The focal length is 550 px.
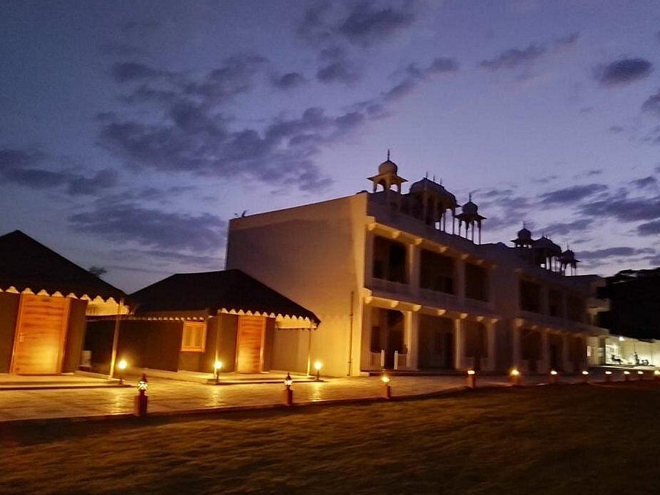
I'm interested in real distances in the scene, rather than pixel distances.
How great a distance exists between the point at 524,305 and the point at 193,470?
4007 centimetres

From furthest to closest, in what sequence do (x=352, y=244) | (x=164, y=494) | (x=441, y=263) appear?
(x=441, y=263)
(x=352, y=244)
(x=164, y=494)

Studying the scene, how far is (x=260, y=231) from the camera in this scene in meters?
28.8

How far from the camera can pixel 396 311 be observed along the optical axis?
29.8m

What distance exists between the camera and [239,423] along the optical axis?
10488 millimetres

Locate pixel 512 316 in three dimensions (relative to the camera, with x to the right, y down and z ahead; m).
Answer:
(12.17, 4.62, 36.37)

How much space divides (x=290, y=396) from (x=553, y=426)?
5859mm

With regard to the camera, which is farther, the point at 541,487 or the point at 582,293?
the point at 582,293

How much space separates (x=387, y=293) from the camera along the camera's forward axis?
25099 millimetres

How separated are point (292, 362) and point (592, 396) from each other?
1282 cm

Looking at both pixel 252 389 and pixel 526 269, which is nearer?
pixel 252 389

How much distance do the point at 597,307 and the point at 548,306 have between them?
13237 millimetres

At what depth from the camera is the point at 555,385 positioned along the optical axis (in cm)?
2481

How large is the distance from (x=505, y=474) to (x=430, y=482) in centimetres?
113

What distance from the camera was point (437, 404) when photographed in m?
14.6

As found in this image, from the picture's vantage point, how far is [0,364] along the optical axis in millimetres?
15522

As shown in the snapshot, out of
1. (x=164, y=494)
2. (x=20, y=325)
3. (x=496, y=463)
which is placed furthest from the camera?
(x=20, y=325)

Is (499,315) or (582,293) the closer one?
(499,315)

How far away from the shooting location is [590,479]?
6.76 meters

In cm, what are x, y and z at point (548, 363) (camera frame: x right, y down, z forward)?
(1650, 874, 4095)

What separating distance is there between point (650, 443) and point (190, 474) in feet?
25.7

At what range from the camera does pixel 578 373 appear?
43.9 metres

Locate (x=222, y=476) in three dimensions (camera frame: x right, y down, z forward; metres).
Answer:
(-1.29, 2.74, 6.57)
